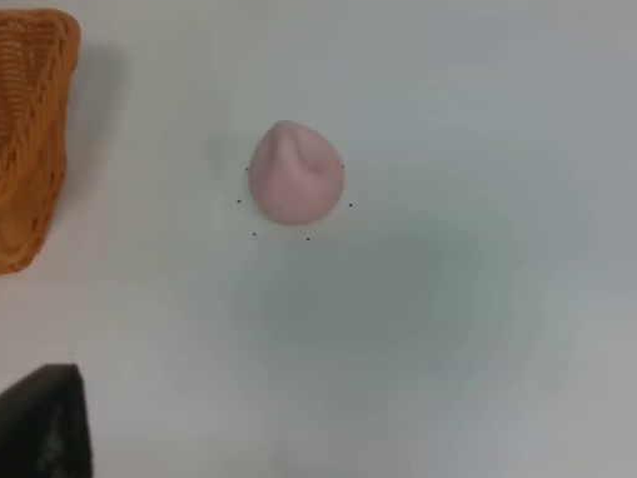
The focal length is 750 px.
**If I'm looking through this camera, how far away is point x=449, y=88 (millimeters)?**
about 575 millimeters

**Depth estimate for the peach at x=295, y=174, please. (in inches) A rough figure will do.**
about 19 inches

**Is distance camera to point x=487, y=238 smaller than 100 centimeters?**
yes

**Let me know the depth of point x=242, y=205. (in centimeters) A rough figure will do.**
about 52 centimeters

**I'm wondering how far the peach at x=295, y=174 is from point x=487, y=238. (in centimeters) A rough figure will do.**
about 13 centimeters

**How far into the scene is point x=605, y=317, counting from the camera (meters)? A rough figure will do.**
about 0.43 meters

